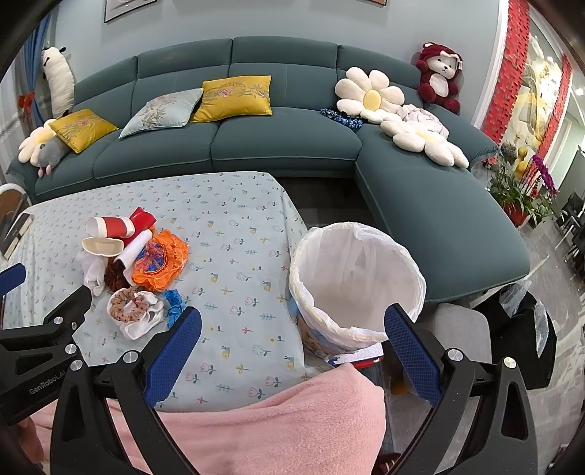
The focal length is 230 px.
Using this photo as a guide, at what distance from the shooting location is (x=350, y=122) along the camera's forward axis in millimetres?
1067

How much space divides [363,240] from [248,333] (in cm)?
29.6

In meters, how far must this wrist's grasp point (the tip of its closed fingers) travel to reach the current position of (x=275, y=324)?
0.233

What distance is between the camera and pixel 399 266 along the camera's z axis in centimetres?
44.0

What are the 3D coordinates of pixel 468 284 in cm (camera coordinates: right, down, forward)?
(53.9, 11.7, 54.1)

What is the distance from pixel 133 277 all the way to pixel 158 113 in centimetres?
101.1

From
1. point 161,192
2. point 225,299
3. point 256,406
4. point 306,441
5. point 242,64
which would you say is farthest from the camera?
point 242,64

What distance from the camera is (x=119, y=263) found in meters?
0.337

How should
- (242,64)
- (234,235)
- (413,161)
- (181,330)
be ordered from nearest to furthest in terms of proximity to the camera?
(181,330) → (234,235) → (413,161) → (242,64)

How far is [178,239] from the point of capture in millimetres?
410

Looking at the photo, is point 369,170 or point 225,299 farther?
point 369,170

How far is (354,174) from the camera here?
41.53 inches

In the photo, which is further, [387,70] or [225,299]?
[387,70]

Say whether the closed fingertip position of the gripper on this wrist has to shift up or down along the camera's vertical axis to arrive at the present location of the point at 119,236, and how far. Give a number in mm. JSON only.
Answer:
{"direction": "up", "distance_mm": 54}

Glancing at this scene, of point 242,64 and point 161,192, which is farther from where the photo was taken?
point 242,64

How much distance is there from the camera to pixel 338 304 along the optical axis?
586mm

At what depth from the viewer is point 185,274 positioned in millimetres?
383

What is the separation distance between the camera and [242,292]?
1.232 feet

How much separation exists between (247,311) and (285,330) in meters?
0.069

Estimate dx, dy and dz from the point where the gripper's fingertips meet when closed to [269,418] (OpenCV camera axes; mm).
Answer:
(-29, 162, 76)

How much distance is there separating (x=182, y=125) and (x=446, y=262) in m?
1.241

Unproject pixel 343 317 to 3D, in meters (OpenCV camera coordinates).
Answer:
(0.130, 0.186, 0.563)

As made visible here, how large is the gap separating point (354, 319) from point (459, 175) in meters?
0.856

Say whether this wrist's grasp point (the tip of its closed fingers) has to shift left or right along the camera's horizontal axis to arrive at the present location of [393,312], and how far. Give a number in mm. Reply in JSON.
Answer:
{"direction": "right", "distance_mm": 48}

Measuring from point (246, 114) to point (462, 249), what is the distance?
1105 millimetres

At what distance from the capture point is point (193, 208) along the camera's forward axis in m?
0.502

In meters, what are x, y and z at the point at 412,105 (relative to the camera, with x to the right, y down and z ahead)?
(0.850, -1.011, 1.237)
